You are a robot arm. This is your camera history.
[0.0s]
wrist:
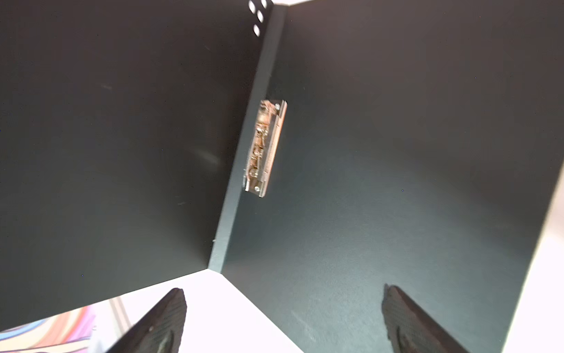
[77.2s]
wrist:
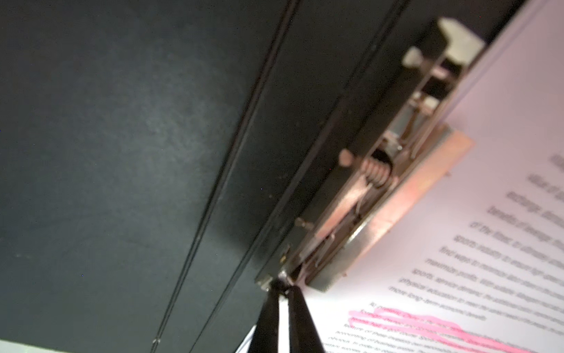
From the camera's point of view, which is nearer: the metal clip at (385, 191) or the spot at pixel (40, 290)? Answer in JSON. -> {"result": "metal clip at (385, 191)"}
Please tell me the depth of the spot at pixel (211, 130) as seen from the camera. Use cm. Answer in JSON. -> {"result_cm": 6.1}
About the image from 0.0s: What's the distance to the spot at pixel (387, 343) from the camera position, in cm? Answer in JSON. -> {"result_cm": 16.7}
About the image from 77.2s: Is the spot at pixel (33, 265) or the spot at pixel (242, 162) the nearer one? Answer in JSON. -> {"result": "spot at pixel (242, 162)"}
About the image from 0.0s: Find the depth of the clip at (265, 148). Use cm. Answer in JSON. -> {"result_cm": 25.7}
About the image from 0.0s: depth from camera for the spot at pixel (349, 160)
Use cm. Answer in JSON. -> {"result_cm": 19.5}
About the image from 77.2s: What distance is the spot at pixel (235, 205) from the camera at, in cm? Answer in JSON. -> {"result_cm": 7.5}
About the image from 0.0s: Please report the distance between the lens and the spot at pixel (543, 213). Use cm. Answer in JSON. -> {"result_cm": 12.5}
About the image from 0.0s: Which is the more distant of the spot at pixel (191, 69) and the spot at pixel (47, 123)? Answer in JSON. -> {"result": "spot at pixel (191, 69)"}
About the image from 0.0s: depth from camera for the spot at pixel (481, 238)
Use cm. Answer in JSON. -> {"result_cm": 14.0}
